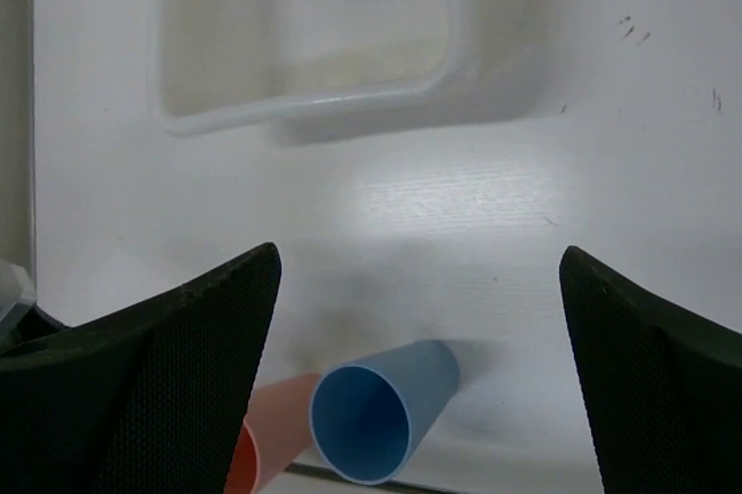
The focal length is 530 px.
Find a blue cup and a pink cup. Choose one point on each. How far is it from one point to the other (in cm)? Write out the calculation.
Blue cup: at (375, 406), depth: about 45.0 cm
Pink cup: at (274, 438), depth: about 43.4 cm
Difference in the image plane: about 8.6 cm
Depth difference = 45.0 - 43.4 = 1.6 cm
Distance = sqrt(difference in the image plane^2 + depth difference^2) = sqrt(8.6^2 + 1.6^2) = 8.7 cm
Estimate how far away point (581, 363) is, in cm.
12.6
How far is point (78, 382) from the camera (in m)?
0.067
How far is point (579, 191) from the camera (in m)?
0.444
